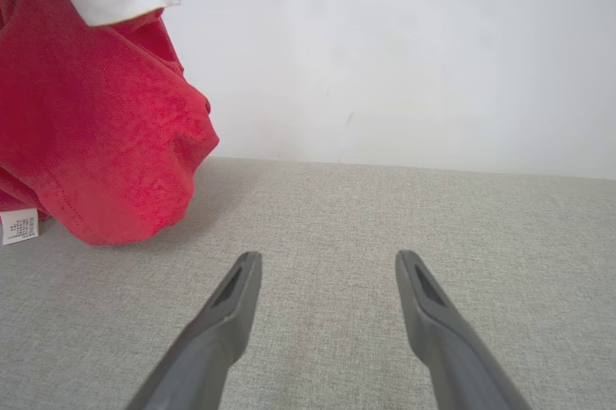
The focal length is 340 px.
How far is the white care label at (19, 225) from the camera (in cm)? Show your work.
True size: about 3.0 cm
Edges: (3, 228), (38, 223)
Size in pixels = sqrt((38 - 3)^2 + (228 - 223)^2) = 35 px
Distance = focal length * true size / size in pixels = 340 * 3.0 / 35 = 29.1 cm
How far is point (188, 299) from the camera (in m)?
0.212
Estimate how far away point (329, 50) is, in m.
0.446
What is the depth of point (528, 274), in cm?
23.3
